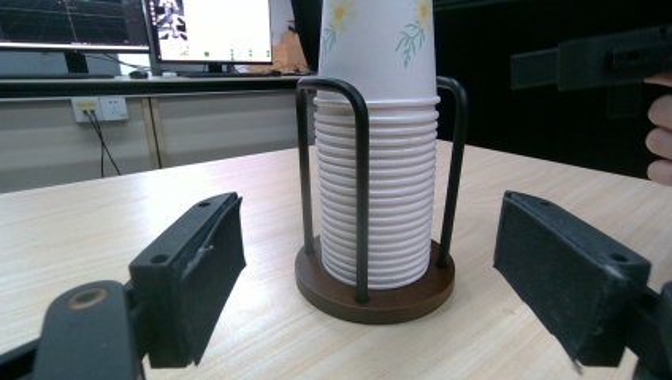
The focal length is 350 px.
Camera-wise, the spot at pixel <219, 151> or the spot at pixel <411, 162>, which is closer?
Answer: spot at pixel <411, 162>
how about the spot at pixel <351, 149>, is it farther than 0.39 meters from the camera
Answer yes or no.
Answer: No
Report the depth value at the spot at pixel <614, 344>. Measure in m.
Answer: 0.063
